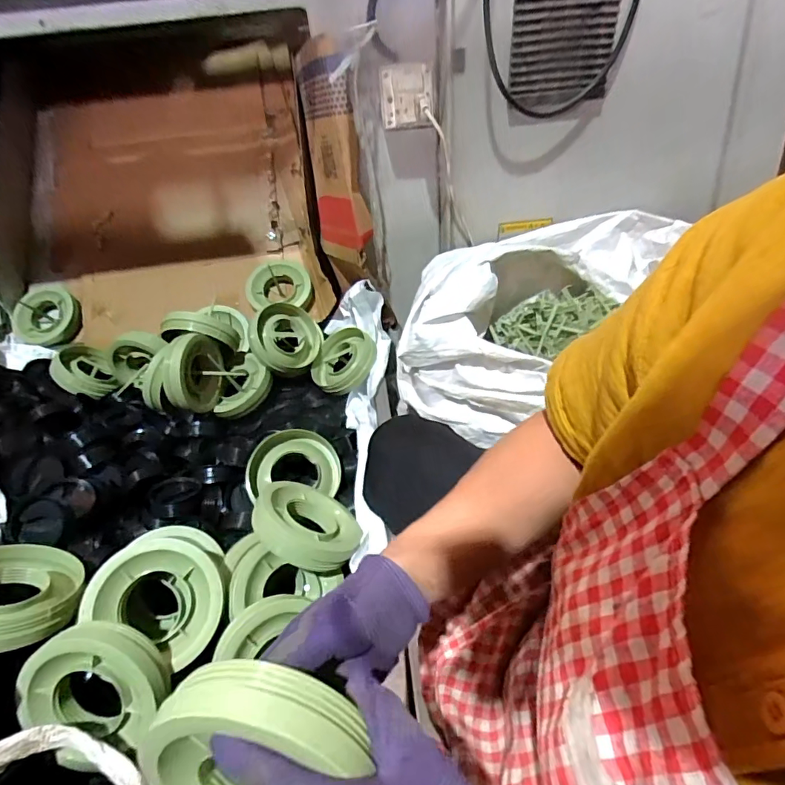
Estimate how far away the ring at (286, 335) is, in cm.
90.1
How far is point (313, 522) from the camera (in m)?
0.567
